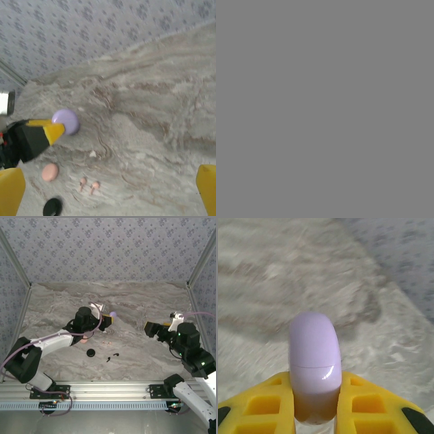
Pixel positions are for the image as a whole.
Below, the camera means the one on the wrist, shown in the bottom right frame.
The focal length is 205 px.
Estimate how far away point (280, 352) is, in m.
0.287
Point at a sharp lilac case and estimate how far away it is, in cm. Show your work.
Position in the image: (314, 361)
Opposite edges: (289, 369), (341, 366)
Apparent size = √((341 - 289)² + (369 - 366)²) = 52 px
Real size ≈ 1.9 cm
Distance from the camera = focal length × real size / apparent size = 205 × 1.9 / 52 = 7.5 cm
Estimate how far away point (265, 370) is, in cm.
26.0
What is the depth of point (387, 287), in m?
0.557
